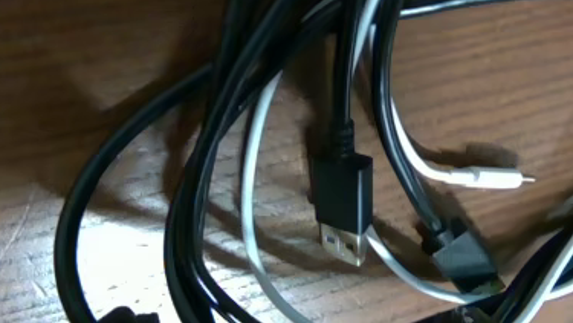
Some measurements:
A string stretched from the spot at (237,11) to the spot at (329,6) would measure 2 cm.
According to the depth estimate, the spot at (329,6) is 12 cm from the camera.
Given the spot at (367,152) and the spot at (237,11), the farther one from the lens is the spot at (367,152).
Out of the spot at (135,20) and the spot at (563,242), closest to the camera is the spot at (135,20).
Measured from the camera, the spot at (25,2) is 10 cm away.
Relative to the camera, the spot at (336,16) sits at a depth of 12 cm.
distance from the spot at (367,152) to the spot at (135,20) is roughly 7 cm
